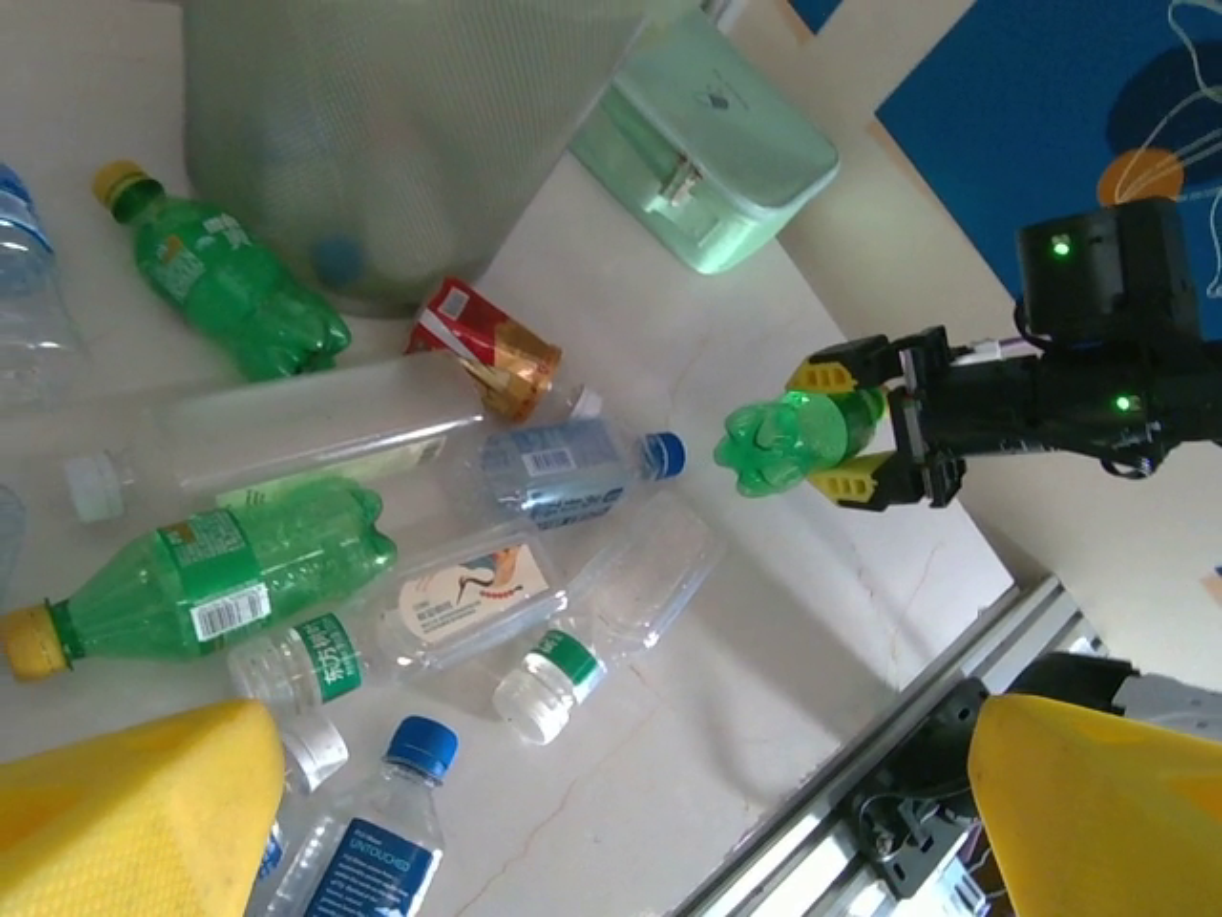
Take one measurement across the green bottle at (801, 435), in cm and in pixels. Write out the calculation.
Physical size ≈ 5.4 cm
Endpoints: (786, 391), (814, 472)
Size in pixels = √((814 - 786)² + (472 - 391)²) = 86 px
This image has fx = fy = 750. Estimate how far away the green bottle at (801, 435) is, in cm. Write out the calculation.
Distance from the camera = focal length · physical size / size in pixels = 750 · 5.4 / 86 = 47.1 cm
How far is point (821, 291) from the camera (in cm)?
86.7
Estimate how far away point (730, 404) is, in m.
0.636
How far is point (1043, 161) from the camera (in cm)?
67.4
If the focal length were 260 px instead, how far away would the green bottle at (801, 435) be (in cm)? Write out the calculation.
Distance from the camera = focal length · physical size / size in pixels = 260 · 5.4 / 86 = 16.3 cm
